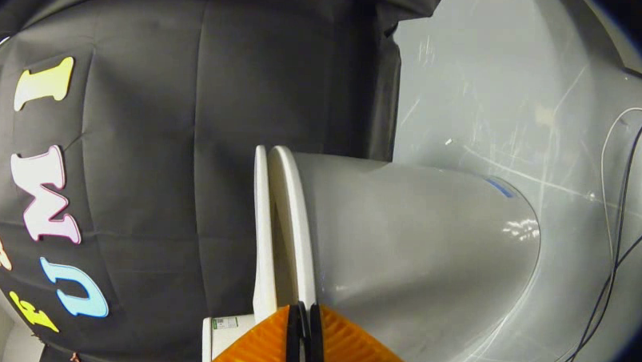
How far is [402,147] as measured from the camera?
64.2 cm

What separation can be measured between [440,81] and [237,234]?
69.3cm

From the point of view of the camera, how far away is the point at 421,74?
553mm

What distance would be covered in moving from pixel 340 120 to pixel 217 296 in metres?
0.745

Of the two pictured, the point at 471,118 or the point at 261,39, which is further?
the point at 261,39

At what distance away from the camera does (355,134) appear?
2.437ft

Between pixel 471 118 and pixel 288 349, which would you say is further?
pixel 471 118

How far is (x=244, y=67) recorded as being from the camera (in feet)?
2.005

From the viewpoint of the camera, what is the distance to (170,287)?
0.686m

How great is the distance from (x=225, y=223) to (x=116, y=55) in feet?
2.189

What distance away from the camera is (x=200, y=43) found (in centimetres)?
55.6

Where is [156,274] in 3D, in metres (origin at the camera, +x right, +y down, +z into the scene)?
(-0.522, 0.332, 0.663)

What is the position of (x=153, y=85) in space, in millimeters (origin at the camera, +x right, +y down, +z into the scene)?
(-434, -302, 549)

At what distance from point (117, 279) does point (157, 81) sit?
0.729 metres

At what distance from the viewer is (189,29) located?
533 mm

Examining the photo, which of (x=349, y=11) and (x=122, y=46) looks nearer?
(x=122, y=46)

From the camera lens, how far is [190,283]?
70.3 centimetres
